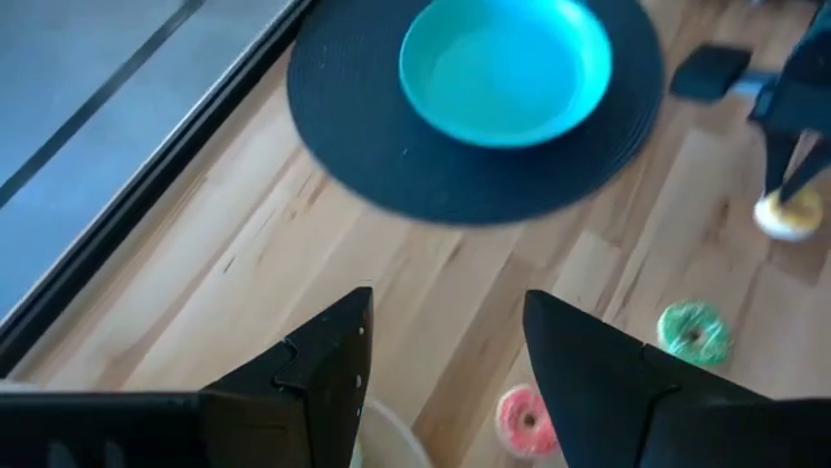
The left/right gap between the gripper fingers and the white iced donut at column 788, row 222 measures 29 centimetres to the right.
The arm's lateral step to align the jaws with the red donut at column 526, row 434 is 7 centimetres to the right.
The approach-axis offset between the TCP and the red donut at column 526, row 434 is 14 centimetres.
Judging by the wrist camera, the tool tip reaches alignment with the red donut at column 526, row 434 by moving down.
